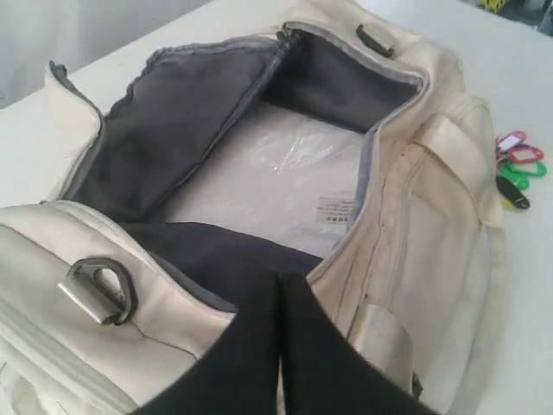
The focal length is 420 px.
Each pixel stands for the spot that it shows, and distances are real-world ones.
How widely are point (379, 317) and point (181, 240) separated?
0.160m

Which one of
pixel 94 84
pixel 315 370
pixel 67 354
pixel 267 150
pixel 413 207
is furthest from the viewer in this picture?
pixel 94 84

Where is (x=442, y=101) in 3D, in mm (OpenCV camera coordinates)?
(167, -87, 428)

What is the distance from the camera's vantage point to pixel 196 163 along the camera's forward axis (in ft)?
1.520

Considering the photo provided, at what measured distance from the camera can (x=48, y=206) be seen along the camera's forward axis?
11.55 inches

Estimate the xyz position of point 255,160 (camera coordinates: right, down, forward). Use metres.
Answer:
(-0.023, -0.033, 0.496)

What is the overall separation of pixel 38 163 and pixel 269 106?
12.37 inches

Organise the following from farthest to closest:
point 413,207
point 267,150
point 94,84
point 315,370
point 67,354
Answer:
point 94,84 → point 267,150 → point 413,207 → point 67,354 → point 315,370

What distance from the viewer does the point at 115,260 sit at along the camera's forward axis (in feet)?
0.877

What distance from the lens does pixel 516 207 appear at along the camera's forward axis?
1.556ft

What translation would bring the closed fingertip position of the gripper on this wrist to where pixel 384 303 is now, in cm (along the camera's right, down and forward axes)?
(6.9, 4.3, 15.7)

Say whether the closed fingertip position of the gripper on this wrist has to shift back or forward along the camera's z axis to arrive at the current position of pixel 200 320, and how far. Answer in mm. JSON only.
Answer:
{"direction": "forward", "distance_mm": 133}

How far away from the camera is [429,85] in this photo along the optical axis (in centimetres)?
41.3

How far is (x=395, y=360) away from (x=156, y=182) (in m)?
0.296

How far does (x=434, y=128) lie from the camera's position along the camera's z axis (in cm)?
40.7

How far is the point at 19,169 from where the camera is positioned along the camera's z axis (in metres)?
0.562

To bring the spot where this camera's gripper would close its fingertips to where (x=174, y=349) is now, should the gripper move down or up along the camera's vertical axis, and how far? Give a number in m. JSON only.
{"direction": "down", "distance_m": 0.058}

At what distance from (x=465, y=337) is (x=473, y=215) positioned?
10.7 centimetres

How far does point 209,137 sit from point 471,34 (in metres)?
0.519

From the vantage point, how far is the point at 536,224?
0.459 m

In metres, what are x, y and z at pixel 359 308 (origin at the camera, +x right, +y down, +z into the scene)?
(0.053, 0.076, 0.270)

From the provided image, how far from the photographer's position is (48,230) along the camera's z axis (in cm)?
28.2

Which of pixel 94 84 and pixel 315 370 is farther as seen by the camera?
pixel 94 84

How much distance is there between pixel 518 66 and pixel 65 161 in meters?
0.672

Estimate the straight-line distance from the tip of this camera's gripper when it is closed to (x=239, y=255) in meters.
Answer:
0.209

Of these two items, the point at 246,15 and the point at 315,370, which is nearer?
the point at 315,370
